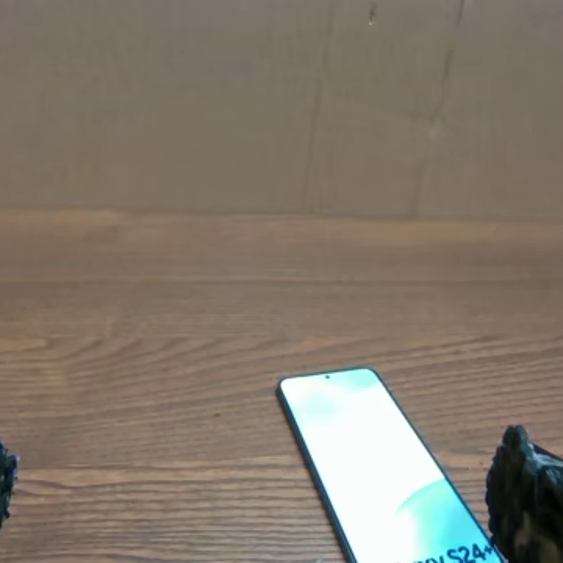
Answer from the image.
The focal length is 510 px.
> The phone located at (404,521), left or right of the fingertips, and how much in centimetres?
right by 7.7 centimetres
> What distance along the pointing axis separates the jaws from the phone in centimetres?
11.3 centimetres
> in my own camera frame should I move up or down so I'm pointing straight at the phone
down
